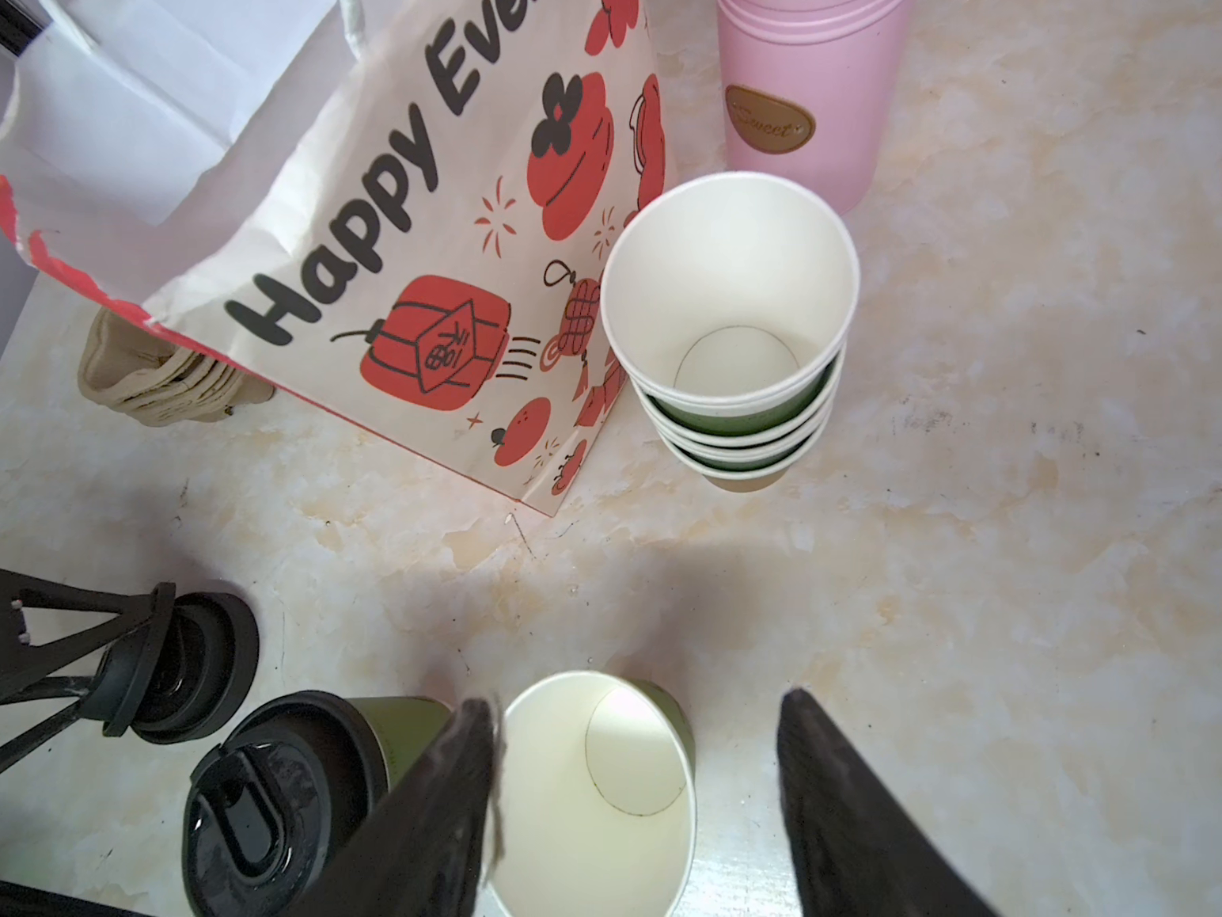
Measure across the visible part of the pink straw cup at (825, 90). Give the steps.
True span ≈ 9.4 cm
Edge pixels: (723, 90), (893, 90)
Span in the image = 893 - 723 = 170 px
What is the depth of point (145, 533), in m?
0.426
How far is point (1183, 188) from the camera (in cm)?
32.8
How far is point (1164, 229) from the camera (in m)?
0.323
